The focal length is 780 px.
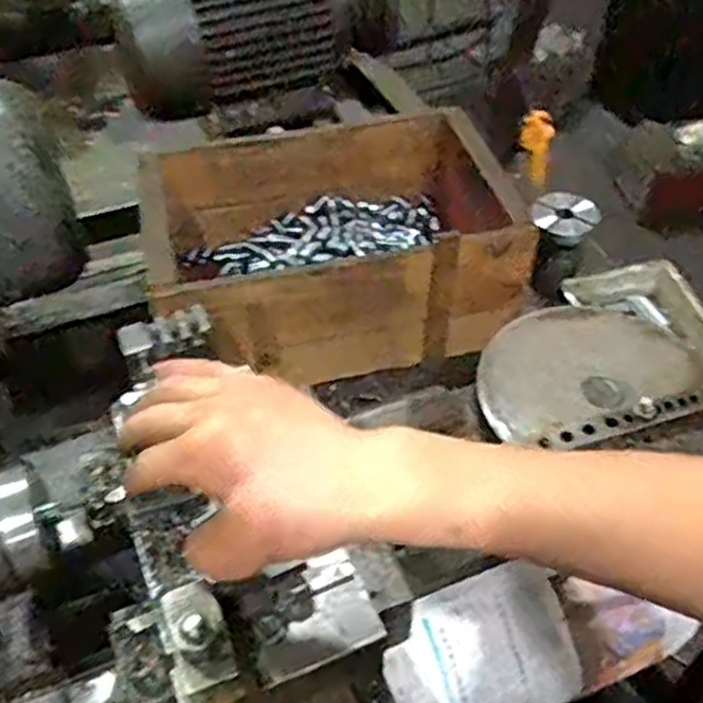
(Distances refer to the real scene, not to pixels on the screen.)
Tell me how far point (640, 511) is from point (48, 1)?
113.3 centimetres

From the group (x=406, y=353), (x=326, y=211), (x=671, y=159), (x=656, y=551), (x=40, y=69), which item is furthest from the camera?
(x=671, y=159)

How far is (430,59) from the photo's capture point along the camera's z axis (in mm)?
2539

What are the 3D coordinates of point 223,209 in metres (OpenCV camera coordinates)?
(-0.147, -0.164, 0.896)

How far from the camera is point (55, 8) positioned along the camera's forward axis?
3.709 feet

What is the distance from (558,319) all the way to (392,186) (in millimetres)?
326

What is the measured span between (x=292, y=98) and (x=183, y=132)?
224mm

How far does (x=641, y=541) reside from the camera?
1.048 ft

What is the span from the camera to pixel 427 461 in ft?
1.13

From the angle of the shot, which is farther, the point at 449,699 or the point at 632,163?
the point at 632,163

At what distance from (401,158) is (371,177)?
0.04m

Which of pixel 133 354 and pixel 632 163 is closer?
pixel 133 354

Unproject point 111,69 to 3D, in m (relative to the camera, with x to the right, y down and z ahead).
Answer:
(-0.368, -0.433, 1.192)

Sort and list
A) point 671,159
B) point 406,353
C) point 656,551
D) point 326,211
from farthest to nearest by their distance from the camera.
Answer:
point 671,159, point 326,211, point 406,353, point 656,551

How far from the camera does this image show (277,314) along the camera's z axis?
0.71 m

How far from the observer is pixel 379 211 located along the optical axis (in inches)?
35.91

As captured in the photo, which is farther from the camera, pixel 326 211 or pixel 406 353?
pixel 326 211

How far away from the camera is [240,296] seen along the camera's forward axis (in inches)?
27.26

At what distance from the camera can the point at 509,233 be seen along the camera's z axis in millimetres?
727

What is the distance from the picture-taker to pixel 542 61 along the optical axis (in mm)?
2497

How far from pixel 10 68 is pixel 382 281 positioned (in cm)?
83.0

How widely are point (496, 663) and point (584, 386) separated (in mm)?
222

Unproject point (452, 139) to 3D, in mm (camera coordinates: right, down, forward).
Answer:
(113, -238, 872)
